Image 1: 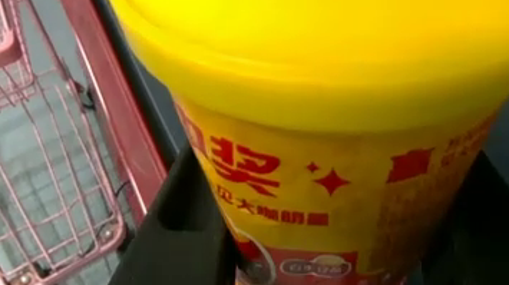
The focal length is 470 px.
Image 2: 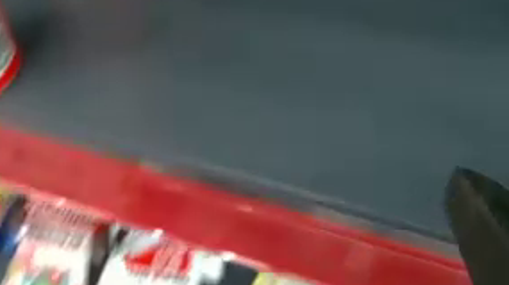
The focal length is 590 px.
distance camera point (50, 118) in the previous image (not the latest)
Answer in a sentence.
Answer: Its depth is about 1430 mm.
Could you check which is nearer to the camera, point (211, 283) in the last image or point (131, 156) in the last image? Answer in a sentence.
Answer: Point (131, 156) in the last image is nearer the lens.
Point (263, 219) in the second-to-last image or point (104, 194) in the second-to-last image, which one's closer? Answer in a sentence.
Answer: Point (263, 219) in the second-to-last image is nearer.
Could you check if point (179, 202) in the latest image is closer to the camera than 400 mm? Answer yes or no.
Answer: yes
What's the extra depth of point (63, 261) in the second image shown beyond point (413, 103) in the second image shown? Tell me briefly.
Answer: Roughly 365 mm farther from the camera.
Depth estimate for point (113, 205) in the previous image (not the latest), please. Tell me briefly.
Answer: Looks like 1218 mm.
